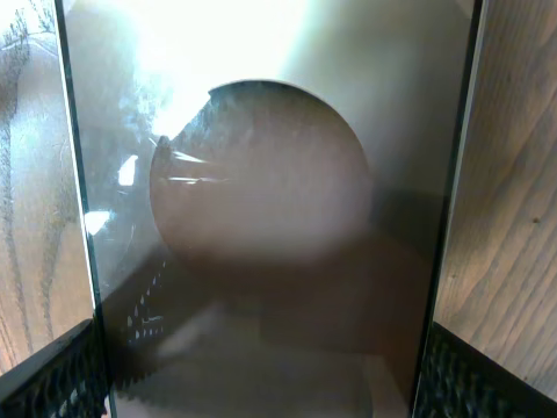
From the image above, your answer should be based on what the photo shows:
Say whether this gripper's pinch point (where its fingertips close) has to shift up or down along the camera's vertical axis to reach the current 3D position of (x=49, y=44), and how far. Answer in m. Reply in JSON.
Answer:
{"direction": "up", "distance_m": 0.103}

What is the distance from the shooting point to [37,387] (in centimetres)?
7.0

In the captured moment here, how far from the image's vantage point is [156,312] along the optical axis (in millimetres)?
84

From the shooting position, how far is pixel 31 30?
5.98 inches

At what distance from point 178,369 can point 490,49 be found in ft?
0.612

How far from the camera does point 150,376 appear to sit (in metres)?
0.089

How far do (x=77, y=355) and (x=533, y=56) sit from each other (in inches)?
8.59

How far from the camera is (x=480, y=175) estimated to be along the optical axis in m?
0.206

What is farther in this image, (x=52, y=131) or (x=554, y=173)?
(x=554, y=173)

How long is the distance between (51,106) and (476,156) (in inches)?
8.27

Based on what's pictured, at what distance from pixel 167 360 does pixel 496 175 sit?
0.639 feet

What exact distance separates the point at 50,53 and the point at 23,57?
11 mm

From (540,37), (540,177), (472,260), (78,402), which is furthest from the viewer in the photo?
(472,260)

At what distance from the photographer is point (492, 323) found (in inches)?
10.25

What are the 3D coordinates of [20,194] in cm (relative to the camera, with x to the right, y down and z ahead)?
(-12.9, -0.7, 18.4)

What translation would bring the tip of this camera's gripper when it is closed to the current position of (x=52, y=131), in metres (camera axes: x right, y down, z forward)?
(-0.101, -0.070, 0.076)

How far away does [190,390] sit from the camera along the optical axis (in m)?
0.090

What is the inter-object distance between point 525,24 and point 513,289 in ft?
0.528

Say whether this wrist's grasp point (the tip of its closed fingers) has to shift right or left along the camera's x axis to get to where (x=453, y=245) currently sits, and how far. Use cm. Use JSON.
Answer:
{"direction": "right", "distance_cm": 10.7}

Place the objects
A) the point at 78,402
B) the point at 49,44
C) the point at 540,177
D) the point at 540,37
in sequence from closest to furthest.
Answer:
the point at 78,402, the point at 49,44, the point at 540,37, the point at 540,177

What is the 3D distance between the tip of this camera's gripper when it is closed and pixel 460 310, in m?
0.202

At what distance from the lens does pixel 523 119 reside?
19.4cm

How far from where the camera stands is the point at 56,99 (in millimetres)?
165

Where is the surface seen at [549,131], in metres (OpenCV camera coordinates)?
(0.141, -0.040, 0.198)

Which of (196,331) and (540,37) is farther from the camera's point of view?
(540,37)

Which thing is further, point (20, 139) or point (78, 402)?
point (20, 139)

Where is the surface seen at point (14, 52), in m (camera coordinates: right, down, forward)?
(-0.112, -0.066, 0.155)
